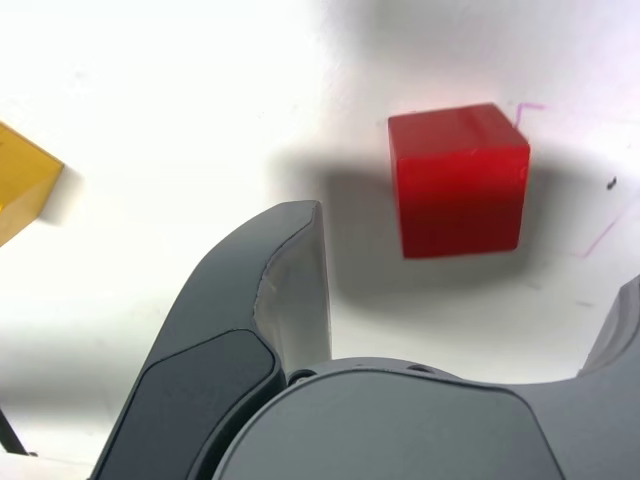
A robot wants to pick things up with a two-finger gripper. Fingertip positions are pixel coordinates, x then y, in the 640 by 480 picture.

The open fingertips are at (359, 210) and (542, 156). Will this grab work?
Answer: Yes

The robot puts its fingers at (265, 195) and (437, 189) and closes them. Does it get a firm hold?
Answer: No

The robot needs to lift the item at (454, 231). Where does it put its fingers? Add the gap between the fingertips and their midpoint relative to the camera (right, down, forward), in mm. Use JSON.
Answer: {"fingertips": [[393, 240], [510, 69]], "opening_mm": 79, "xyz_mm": [50, -29, 152]}

